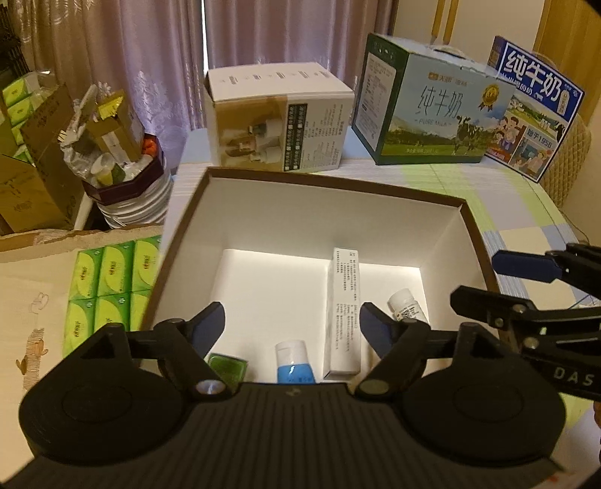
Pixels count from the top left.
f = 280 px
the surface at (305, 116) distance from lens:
32.1 centimeters
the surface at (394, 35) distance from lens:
93.1 centimeters
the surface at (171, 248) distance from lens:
17.5 centimeters
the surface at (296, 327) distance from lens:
25.8 centimeters
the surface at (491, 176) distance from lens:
45.4 centimeters
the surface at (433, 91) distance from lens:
32.7 centimeters
